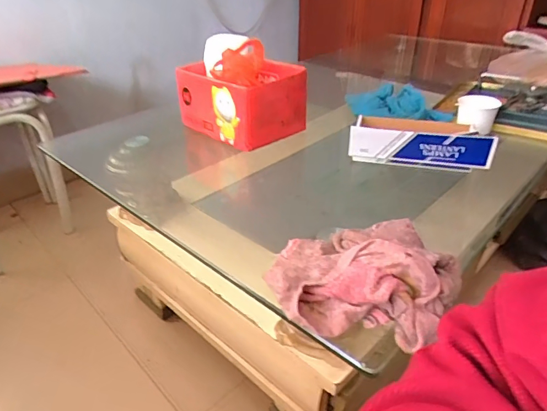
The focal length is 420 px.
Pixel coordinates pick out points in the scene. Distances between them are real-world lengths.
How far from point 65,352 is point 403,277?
86.7cm

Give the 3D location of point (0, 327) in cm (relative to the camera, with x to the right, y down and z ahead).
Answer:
(-66.7, 29.7, 99.1)

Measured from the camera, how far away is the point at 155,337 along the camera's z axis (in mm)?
966

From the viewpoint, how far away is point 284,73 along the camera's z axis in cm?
82.9

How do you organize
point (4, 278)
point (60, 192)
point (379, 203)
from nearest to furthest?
point (379, 203) < point (4, 278) < point (60, 192)

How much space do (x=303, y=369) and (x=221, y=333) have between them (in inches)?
8.17

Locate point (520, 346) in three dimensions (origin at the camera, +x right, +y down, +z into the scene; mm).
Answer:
(146, 83, 258)

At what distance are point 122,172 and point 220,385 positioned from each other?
47.5 centimetres

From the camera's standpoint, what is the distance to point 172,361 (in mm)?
921

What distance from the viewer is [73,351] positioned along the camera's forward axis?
3.208ft

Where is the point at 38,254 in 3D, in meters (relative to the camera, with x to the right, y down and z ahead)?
(-0.689, 0.143, 1.198)

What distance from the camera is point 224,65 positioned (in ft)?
2.384

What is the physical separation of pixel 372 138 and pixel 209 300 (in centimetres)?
39.6

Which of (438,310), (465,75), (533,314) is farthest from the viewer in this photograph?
(465,75)

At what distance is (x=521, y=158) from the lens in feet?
3.470

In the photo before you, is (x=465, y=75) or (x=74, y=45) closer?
(x=74, y=45)

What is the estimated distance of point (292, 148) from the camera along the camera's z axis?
1225 millimetres

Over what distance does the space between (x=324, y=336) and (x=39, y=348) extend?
0.837 meters

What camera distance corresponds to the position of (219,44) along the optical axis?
80.7cm

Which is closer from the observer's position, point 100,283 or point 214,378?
point 214,378

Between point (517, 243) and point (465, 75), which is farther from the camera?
point (465, 75)

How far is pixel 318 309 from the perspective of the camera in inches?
18.07

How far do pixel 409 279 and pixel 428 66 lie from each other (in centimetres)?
168.9
